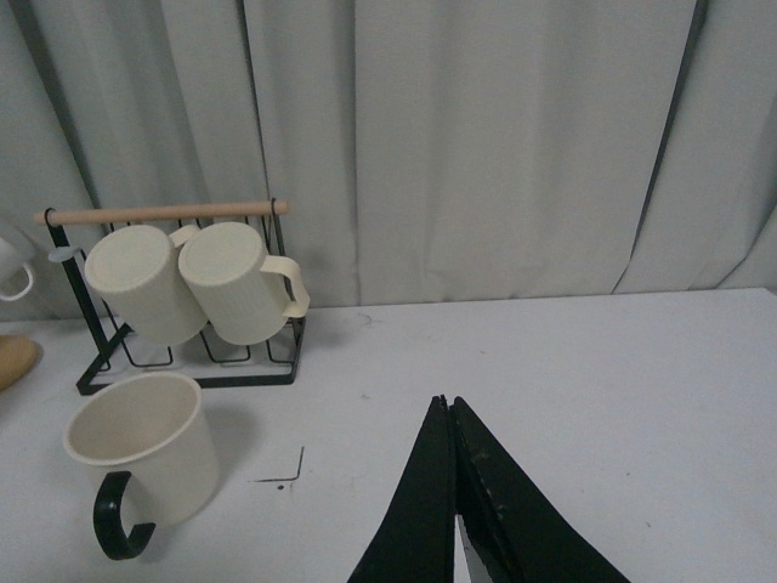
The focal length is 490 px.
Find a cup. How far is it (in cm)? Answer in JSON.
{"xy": [119, 442], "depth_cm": 37.0}
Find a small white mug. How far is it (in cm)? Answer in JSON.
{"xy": [130, 267], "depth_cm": 40.7}
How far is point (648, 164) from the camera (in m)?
0.513
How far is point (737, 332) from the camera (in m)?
0.564
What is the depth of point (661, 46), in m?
0.447
